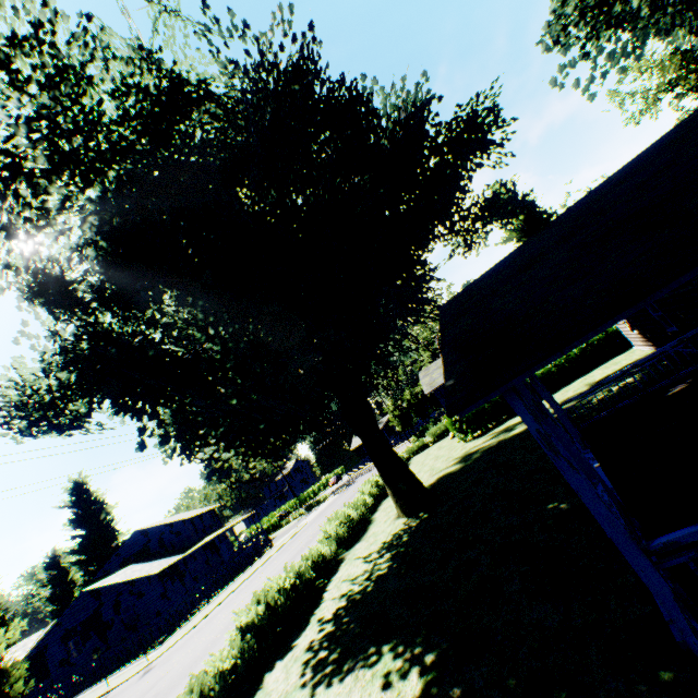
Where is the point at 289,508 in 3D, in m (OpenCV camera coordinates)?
(-12.48, 33.53, 73.25)

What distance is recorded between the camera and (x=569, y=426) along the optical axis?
10.6 m

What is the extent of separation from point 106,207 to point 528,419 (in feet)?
35.0

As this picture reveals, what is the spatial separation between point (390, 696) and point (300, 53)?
18.9 m

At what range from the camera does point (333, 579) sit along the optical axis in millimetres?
14367

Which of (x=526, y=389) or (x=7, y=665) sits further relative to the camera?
(x=7, y=665)

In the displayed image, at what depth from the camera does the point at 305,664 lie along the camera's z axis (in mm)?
9070

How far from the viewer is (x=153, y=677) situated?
17188mm

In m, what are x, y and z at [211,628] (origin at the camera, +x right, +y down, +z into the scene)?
(-7.71, 15.64, 19.52)

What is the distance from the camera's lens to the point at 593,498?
13.6ft

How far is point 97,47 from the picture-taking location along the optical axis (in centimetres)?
1152

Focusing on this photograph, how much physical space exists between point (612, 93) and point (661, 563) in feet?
164

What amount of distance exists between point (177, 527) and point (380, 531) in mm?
36935

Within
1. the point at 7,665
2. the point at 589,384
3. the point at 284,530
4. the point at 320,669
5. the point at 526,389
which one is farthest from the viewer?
the point at 284,530

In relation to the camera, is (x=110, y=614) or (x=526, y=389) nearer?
(x=526, y=389)

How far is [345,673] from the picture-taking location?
301 inches

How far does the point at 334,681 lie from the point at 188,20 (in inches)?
892

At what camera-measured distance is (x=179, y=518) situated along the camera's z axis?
43750 millimetres

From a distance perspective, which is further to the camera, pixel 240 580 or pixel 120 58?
pixel 240 580

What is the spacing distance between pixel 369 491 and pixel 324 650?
16.3 metres

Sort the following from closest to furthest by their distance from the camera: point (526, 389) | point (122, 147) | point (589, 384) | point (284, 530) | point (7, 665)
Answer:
point (526, 389), point (122, 147), point (589, 384), point (7, 665), point (284, 530)

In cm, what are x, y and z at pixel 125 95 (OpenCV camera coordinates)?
(-728, -828, 1139)

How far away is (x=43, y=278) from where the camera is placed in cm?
1041
